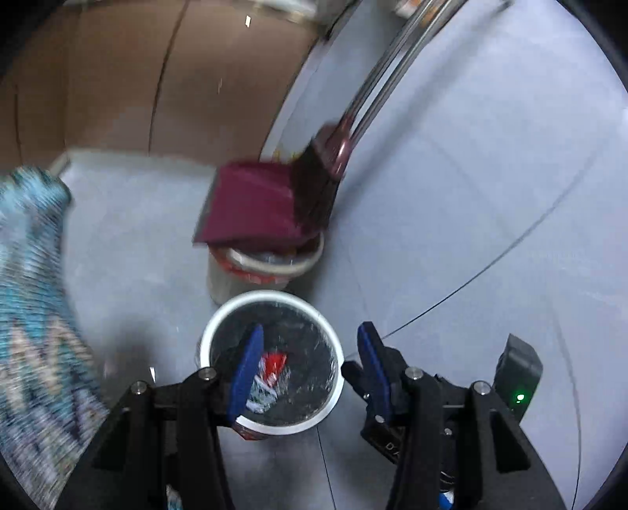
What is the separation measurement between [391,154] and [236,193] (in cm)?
34.0

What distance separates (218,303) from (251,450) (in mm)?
413

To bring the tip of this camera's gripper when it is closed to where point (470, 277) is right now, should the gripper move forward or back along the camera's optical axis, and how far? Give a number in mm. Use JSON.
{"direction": "forward", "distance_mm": 146}

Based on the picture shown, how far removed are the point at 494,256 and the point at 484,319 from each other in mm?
82

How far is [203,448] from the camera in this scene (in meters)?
0.044

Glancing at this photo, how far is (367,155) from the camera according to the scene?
504 millimetres

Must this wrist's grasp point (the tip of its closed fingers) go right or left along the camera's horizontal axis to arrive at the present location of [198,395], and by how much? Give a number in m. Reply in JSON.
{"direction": "left", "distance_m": 0.036}

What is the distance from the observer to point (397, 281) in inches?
15.77

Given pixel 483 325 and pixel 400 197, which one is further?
pixel 400 197

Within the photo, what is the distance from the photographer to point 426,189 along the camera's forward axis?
1.171 feet

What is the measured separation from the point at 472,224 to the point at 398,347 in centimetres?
23.2

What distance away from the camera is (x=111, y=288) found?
50.1 cm

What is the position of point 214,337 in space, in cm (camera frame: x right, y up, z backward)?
(-15.1, -11.5, -34.5)

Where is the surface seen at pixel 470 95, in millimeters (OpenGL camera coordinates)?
(266, 280, -259)

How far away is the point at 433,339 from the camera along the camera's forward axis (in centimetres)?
31.5

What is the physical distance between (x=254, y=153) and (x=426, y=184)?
0.719 m

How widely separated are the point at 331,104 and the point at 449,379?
699mm

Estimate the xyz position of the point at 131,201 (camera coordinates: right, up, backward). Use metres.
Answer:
(-0.652, 0.227, -0.679)

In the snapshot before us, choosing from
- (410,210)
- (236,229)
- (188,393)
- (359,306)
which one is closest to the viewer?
(188,393)

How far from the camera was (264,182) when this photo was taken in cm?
56.4

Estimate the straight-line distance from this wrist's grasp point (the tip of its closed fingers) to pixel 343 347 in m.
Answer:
0.417

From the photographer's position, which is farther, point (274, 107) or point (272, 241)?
point (274, 107)

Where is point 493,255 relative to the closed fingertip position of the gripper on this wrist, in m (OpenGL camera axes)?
(0.237, 0.045, -0.115)

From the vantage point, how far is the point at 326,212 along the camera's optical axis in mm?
386

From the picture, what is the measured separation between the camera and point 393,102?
0.430m

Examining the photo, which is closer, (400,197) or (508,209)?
(508,209)

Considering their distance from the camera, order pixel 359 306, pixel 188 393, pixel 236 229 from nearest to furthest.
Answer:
pixel 188 393 → pixel 236 229 → pixel 359 306
